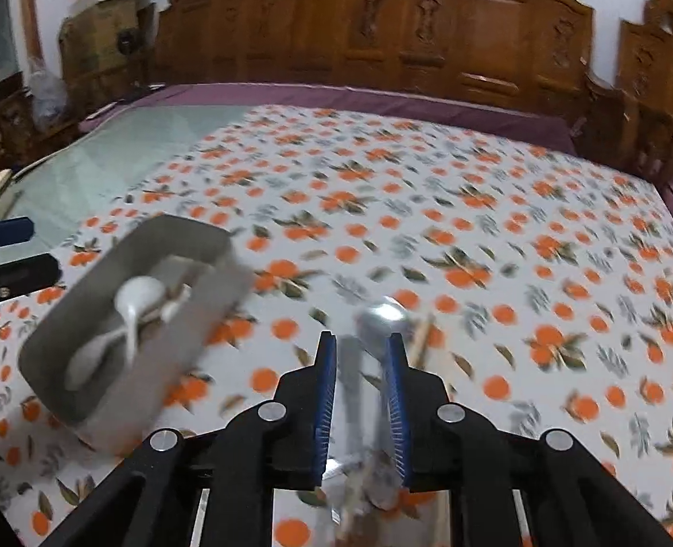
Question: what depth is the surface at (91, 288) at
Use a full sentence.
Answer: The distance from the camera to the surface at (91, 288) comes out to 270mm.

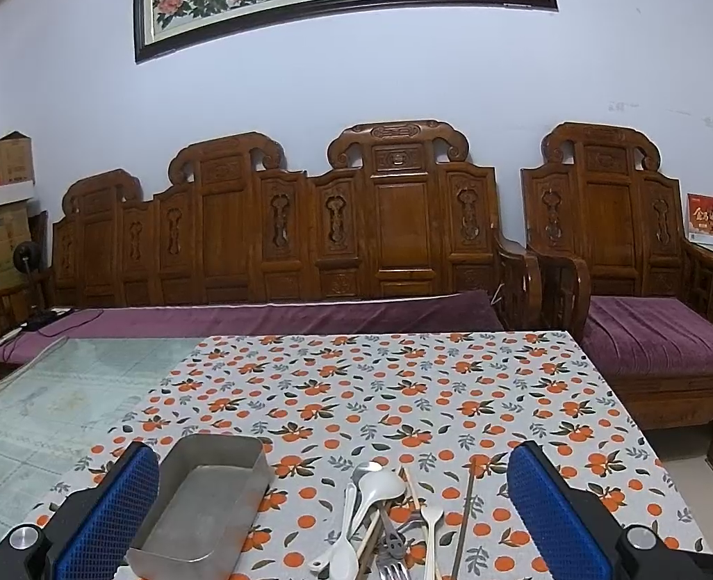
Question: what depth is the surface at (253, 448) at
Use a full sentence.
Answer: The distance from the camera to the surface at (253, 448) comes out to 504mm.

